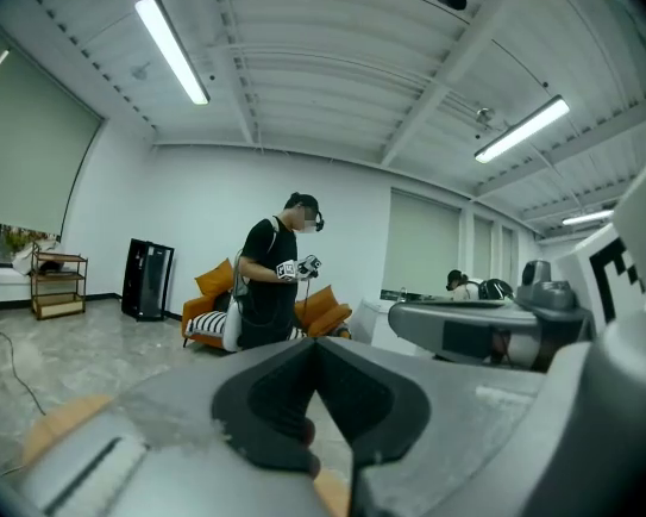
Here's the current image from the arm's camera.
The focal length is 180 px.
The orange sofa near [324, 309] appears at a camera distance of 201 centimetres.
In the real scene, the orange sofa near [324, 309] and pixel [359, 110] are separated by 226 centimetres, point to point.
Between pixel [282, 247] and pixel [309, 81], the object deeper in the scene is pixel [309, 81].
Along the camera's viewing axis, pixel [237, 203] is 220 centimetres out.
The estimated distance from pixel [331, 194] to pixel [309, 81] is 138 centimetres.
